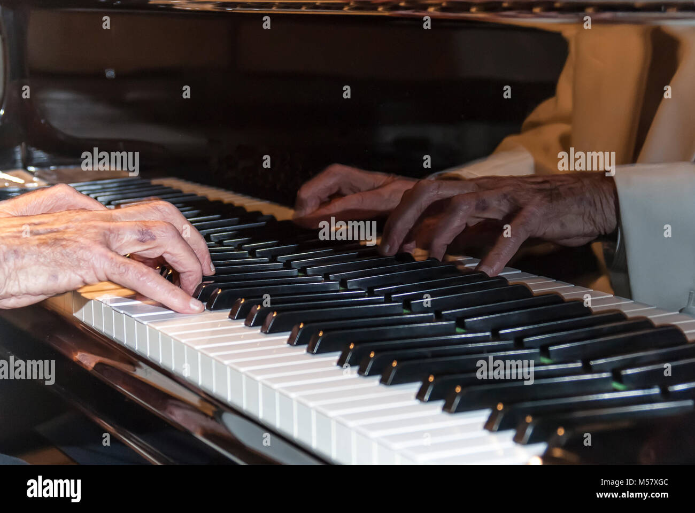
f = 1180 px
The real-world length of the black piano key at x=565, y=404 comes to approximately 9cm.
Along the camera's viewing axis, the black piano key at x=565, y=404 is 59cm out.
